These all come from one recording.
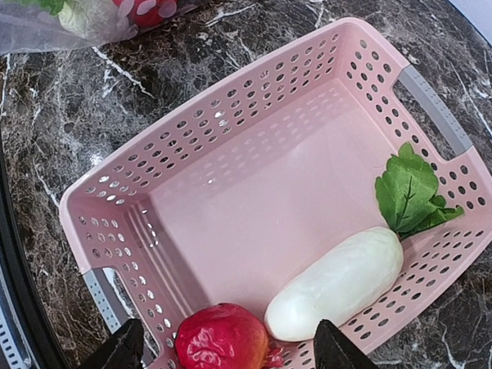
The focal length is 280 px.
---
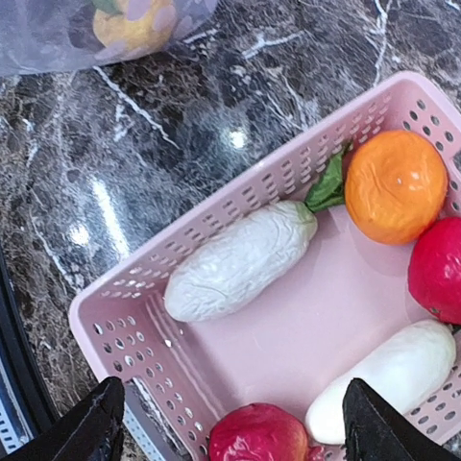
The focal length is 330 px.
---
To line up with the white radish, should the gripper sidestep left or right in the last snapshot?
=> right
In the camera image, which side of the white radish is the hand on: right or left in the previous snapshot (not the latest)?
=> left
